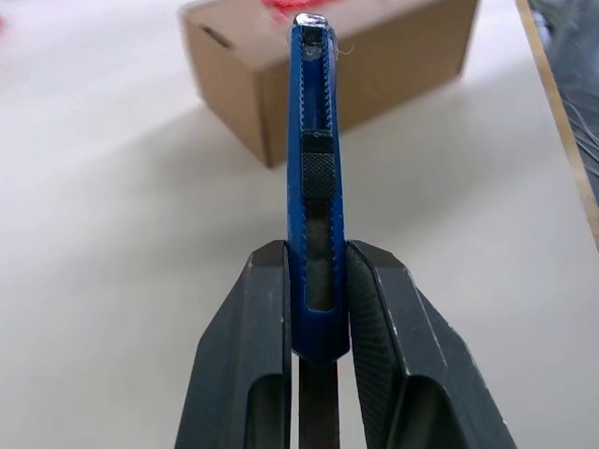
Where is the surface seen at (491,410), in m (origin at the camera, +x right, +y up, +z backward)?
(0.027, -0.027, -0.056)

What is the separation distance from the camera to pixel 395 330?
6.4cm

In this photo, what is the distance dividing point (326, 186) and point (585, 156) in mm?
178

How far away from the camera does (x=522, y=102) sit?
9.41 inches

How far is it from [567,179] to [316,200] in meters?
0.162

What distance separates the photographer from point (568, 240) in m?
0.173

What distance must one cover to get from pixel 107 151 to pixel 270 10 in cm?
13.5

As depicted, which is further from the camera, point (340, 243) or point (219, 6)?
point (219, 6)

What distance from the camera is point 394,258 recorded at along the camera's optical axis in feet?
0.271

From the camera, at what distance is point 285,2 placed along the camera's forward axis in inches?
8.89

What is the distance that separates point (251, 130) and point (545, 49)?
0.708 ft

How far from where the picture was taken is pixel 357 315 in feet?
0.265

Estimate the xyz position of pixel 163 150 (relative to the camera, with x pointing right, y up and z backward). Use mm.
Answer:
(-86, 47, -248)

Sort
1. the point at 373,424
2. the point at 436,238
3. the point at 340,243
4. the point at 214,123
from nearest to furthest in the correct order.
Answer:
the point at 373,424
the point at 340,243
the point at 436,238
the point at 214,123

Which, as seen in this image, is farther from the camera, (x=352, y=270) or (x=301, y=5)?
(x=301, y=5)

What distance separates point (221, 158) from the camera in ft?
0.772

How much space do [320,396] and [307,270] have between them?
2.7cm

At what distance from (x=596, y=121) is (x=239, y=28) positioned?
205 mm

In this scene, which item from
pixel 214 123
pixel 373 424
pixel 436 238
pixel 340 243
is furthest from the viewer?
pixel 214 123

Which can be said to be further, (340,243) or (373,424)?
(340,243)

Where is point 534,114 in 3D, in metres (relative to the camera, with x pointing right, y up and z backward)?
(0.137, 0.065, -0.231)

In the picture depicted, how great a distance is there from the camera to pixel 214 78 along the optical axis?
233 millimetres

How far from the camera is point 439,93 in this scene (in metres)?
0.251
